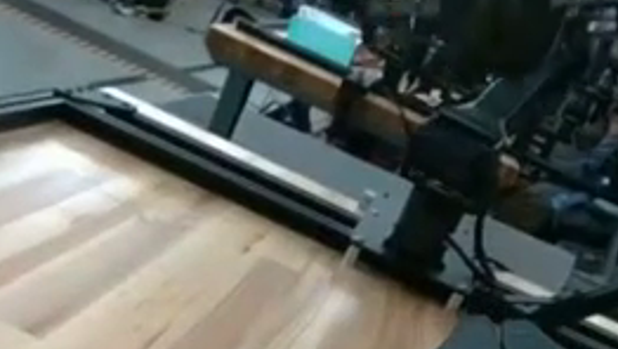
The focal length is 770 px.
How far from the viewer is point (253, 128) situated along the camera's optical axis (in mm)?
1766

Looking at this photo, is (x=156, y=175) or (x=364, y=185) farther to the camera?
(x=364, y=185)

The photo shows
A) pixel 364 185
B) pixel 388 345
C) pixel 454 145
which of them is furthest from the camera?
pixel 364 185

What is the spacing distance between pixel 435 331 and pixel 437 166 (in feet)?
0.50

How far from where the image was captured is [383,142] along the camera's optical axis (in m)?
1.81

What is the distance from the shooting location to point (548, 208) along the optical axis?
1.84 m

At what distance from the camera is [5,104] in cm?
71.4

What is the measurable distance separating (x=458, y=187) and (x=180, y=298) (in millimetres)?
282

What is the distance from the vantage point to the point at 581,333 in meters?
0.72

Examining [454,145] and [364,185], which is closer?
[454,145]

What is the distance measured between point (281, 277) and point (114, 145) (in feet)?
0.79

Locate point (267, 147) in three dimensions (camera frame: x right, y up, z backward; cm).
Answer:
(-8.5, 5.8, -174.9)

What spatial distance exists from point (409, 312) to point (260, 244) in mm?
143

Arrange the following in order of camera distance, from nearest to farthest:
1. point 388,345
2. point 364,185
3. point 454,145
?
point 388,345
point 454,145
point 364,185

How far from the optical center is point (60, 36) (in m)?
4.64

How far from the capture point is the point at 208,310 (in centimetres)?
53.7

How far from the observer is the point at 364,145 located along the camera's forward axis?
182.8cm

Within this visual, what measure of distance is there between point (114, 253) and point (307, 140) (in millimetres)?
1213

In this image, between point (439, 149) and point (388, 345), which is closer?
point (388, 345)

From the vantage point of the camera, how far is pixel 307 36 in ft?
6.87

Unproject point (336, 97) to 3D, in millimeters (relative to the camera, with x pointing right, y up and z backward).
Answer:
(68, 172, -1760)

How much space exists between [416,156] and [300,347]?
24.4 centimetres

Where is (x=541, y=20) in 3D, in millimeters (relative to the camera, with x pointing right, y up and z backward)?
(157, 104, -504)
